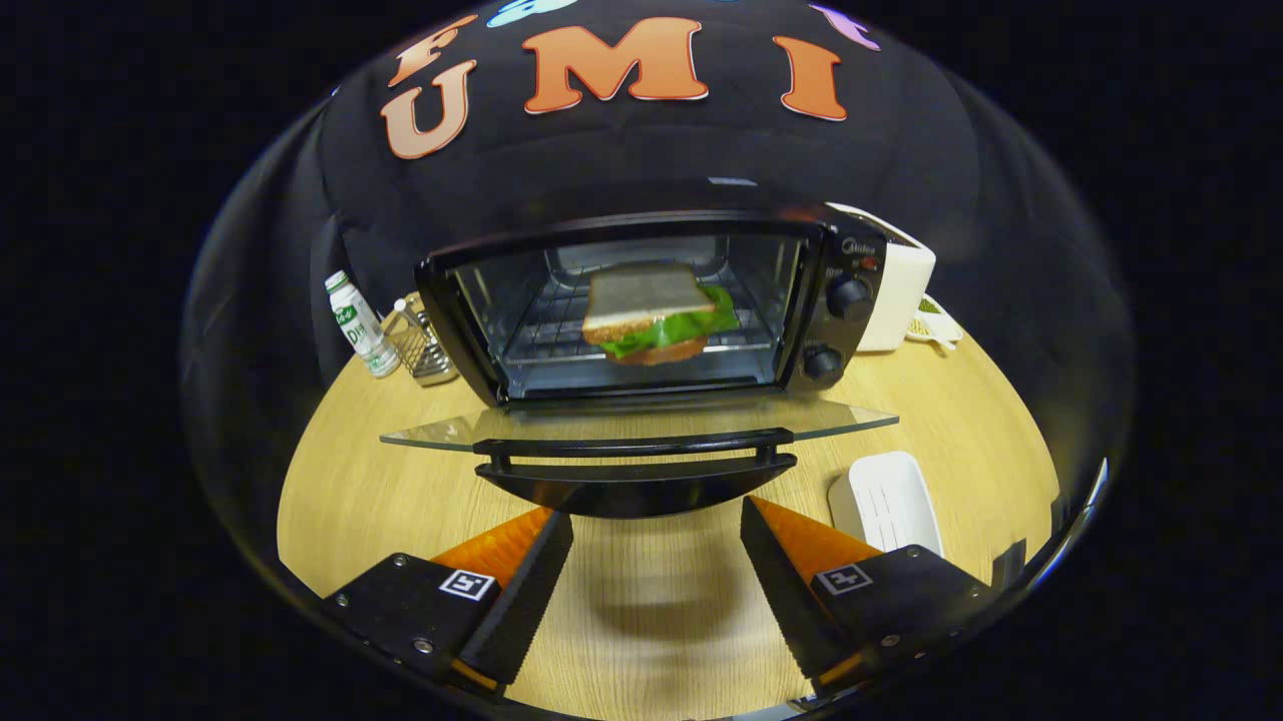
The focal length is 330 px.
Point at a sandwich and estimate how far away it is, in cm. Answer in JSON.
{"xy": [657, 313], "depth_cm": 22.3}
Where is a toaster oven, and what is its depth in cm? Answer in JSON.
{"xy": [790, 251], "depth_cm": 19.8}
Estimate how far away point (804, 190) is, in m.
0.507
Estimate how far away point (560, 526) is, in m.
0.126
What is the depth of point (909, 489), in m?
0.164
